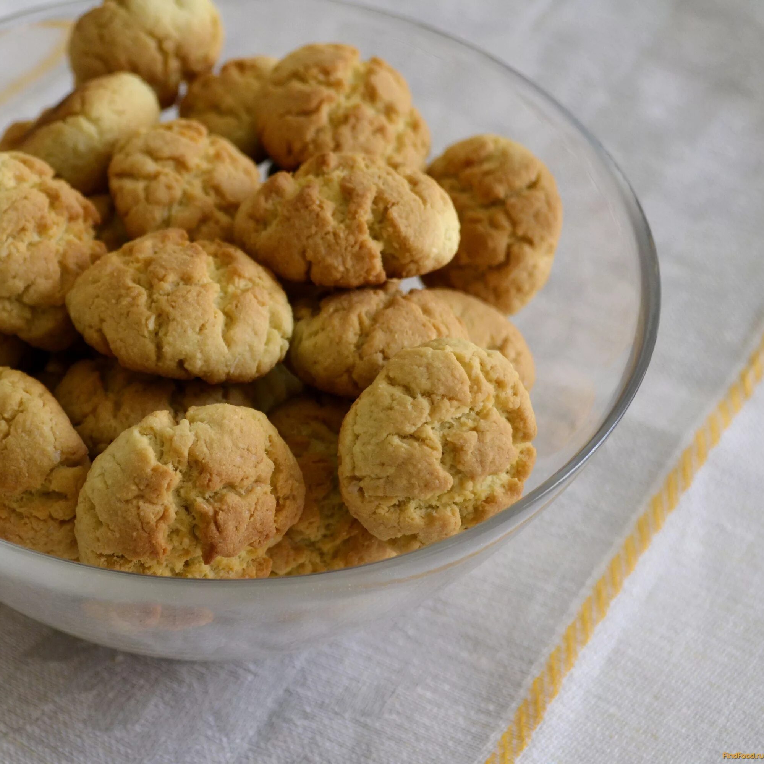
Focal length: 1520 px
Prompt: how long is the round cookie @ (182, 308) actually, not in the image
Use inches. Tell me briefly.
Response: I make the round cookie @ (182, 308) about 2.1 inches.

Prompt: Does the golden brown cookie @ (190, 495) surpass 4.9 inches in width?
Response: no

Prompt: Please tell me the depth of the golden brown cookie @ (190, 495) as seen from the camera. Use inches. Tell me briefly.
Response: Its depth is about 13.6 inches.

